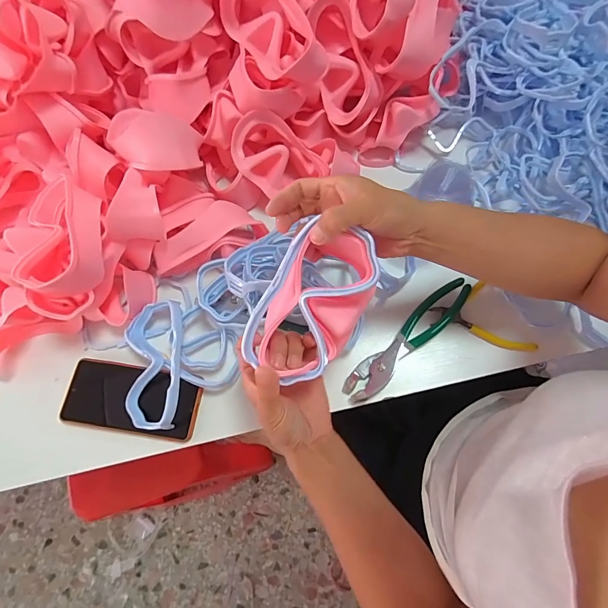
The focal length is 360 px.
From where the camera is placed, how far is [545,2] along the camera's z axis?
482mm

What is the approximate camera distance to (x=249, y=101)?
439 millimetres

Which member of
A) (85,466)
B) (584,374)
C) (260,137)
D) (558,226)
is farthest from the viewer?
(260,137)

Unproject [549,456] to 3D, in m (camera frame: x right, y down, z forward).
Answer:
(0.177, 0.109, 0.259)

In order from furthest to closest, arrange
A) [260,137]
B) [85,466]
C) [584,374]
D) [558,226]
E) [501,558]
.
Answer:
[260,137], [85,466], [558,226], [584,374], [501,558]

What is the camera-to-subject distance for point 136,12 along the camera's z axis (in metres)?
0.41

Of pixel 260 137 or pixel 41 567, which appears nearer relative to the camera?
pixel 260 137

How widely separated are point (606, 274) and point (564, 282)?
32 mm

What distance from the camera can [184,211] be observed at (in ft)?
1.55

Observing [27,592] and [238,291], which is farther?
[27,592]

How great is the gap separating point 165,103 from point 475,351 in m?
0.52

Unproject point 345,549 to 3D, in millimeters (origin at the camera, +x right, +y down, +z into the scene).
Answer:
(37, 217, 322)

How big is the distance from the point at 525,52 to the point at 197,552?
1.39m

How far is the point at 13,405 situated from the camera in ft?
1.53

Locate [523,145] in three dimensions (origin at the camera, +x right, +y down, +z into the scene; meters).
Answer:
(0.319, -0.232, 0.513)

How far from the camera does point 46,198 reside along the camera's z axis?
433mm

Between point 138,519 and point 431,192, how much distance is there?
48.97 inches

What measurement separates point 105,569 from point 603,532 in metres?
1.35

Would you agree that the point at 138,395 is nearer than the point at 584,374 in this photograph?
No

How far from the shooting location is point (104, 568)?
3.623ft

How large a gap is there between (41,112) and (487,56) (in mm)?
588

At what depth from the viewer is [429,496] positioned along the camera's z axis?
0.47m

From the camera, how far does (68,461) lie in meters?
0.44
